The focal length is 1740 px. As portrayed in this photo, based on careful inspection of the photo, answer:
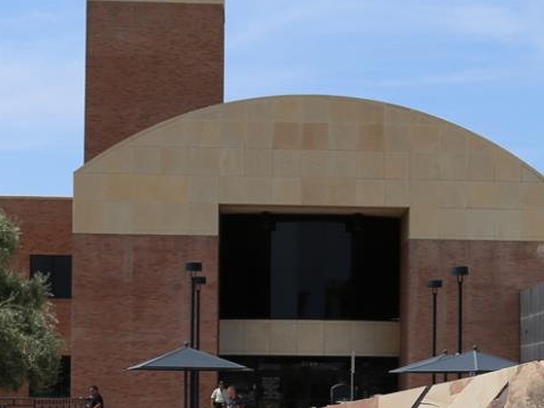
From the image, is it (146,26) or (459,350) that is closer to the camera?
(459,350)

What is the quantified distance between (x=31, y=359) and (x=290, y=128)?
1900 cm

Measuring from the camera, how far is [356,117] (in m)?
51.0

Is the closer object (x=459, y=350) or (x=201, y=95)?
(x=459, y=350)

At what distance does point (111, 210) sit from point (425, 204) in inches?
360

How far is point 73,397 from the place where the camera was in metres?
51.9

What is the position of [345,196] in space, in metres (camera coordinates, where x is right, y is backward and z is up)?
(2.15, -50.96, 0.22)

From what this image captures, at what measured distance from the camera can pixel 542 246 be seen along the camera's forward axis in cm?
5042

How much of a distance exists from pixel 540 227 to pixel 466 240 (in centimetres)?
233

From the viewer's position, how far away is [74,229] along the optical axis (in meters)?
51.3

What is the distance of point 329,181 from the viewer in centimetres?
5092

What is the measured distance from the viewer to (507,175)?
5143cm

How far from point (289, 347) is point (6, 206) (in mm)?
9695

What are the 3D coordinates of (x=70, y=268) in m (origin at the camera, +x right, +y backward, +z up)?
(-6.16, -54.72, -1.99)

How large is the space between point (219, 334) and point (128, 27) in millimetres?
12499

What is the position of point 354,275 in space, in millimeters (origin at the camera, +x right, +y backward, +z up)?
(2548, -53774, -2226)

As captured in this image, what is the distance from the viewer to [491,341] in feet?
167

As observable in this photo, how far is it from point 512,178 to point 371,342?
6839mm

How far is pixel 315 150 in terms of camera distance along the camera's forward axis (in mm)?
50913

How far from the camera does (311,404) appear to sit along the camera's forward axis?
5218cm
